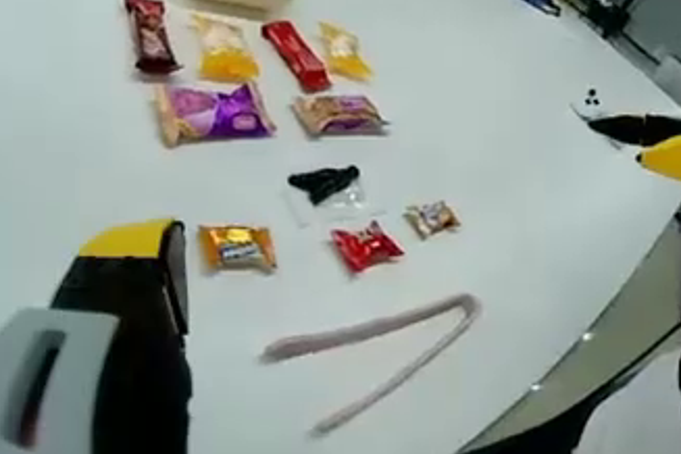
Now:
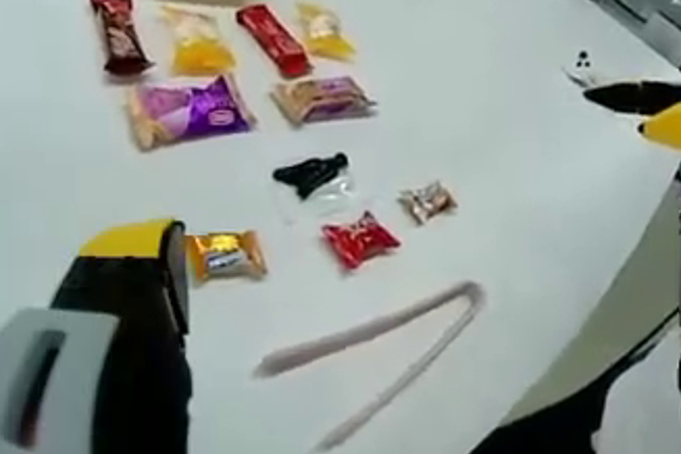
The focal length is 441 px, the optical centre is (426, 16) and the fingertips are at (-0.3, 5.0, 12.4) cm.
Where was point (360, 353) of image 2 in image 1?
[359, 349]
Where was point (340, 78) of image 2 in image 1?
[357, 96]
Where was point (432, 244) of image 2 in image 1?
[433, 257]
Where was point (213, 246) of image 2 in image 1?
[228, 238]
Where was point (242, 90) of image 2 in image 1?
[264, 99]
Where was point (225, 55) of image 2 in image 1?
[250, 65]
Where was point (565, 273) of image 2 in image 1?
[560, 295]
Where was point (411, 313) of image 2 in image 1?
[409, 318]
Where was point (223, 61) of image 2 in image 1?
[248, 70]
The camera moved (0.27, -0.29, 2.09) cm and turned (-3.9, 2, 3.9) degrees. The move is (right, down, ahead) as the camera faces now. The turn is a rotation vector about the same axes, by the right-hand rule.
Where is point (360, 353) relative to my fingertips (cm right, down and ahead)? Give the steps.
Same point in image 1: (359, 349)
Lens distortion: large, but it mostly cancels out here
With the camera's turn undone = (359, 349) rotated by (3.9, -2, -3.9) degrees = (368, 310)
Parallax in y = 310 - 353 = -43 px
Pixels from centre = 310 - 16 = 294 px
Depth = (focal length * move down - pixels from centre * move ahead) / parallax = (441 * (-0.29) - 294 * 2.09) / (-43) = (-127.89 - 614.46) / (-43) = -742.35 / (-43) = 17.3 cm
Right of the camera ~ -3.3 cm
Down from the camera ~ 17.0 cm
Offset = (right, down, depth) - fingertips = (-3.3, 17.0, 17.3) - (-0.3, 5.0, 12.4) = (-3.0, 12.0, 4.9) cm
Between the fingers? no
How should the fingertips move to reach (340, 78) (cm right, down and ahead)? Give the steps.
Same point in image 1: (357, 96)
Lens distortion: small
With the camera's turn undone = (357, 96) rotated by (3.9, -2, -3.9) degrees = (347, 71)
Parallax in x = 347 - 340 = 7 px, too small to triangulate
Depth by eye ~ 35.6 cm
Right of the camera ~ -7.1 cm
Down from the camera ~ 5.1 cm
Offset = (right, down, depth) - fingertips = (-7.1, 5.1, 35.6) - (-0.3, 5.0, 12.4) = (-6.8, 0.1, 23.2) cm
Between the fingers? no
